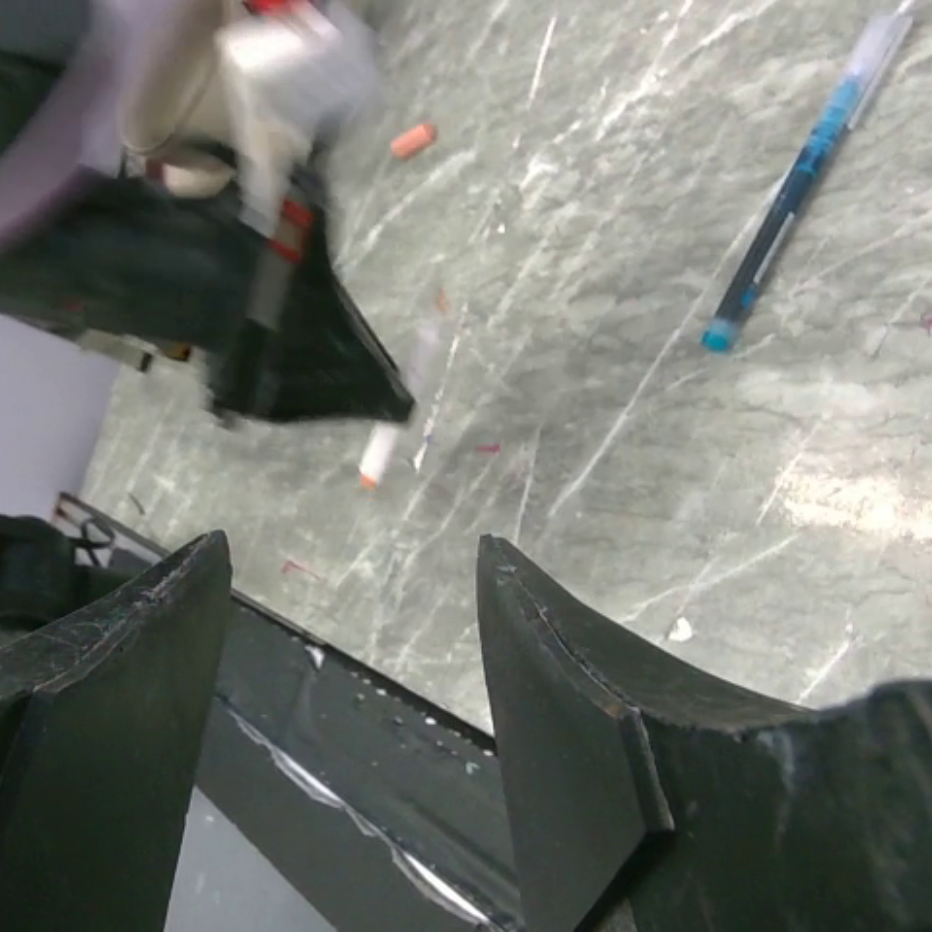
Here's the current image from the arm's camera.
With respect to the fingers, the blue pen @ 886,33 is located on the right.
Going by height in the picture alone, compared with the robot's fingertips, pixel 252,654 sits lower.
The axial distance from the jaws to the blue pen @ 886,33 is 24 cm.
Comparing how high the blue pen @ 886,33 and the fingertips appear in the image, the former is higher.
